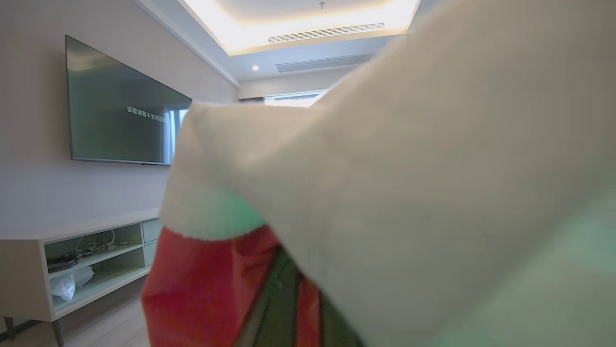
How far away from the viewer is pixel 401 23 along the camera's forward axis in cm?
248.6

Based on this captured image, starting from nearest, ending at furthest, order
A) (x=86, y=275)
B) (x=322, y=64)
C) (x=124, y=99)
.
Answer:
(x=86, y=275) < (x=124, y=99) < (x=322, y=64)

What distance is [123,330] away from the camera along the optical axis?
43.03 inches

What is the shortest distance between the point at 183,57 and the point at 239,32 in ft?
2.402

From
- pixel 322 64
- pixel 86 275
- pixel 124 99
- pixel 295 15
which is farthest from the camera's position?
pixel 322 64

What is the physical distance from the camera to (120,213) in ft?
5.282

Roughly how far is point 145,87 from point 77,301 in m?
1.453

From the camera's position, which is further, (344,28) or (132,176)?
(344,28)

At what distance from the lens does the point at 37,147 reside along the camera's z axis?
3.815ft

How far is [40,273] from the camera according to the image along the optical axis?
909mm

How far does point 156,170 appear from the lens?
6.421 feet

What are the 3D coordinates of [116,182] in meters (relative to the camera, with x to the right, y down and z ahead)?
(-1.293, 0.064, 1.598)

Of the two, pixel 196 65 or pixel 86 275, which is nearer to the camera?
pixel 86 275

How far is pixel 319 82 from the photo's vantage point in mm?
3325

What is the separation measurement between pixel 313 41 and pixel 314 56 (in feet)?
1.098

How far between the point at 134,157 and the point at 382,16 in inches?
106.13

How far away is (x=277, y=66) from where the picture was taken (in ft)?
10.411

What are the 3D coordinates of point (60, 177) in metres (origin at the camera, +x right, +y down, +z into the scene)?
(-1.356, 0.022, 1.264)

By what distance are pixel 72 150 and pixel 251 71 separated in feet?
7.915

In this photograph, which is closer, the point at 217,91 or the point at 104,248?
the point at 104,248

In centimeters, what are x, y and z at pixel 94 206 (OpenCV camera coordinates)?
(-131.6, 20.7, 144.1)

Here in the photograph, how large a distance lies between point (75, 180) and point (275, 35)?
2.340 metres

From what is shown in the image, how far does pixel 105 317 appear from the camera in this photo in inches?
47.46
